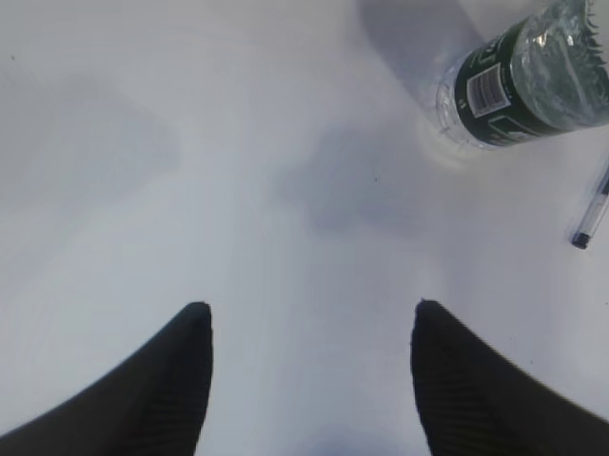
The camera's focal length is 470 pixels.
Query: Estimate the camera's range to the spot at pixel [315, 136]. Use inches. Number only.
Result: 10.7
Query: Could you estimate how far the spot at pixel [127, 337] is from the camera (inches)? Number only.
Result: 9.9
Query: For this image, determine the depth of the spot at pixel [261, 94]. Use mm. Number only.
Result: 265
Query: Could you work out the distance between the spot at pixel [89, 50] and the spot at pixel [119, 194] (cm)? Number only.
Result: 7.6
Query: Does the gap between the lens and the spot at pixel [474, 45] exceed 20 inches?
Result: No
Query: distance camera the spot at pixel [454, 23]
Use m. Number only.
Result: 0.288
